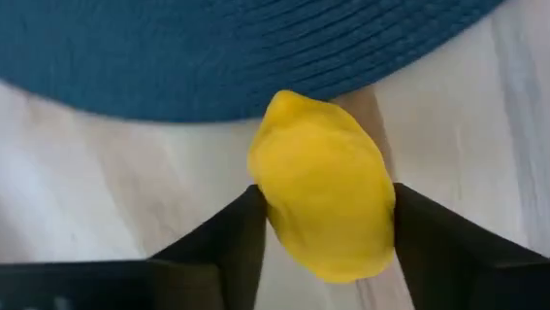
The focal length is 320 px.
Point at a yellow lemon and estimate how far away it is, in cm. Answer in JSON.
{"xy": [322, 198], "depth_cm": 9.6}
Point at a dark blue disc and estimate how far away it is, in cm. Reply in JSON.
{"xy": [224, 36], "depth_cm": 12.0}
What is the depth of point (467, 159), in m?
0.122
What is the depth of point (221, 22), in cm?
11.8
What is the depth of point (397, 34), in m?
0.111
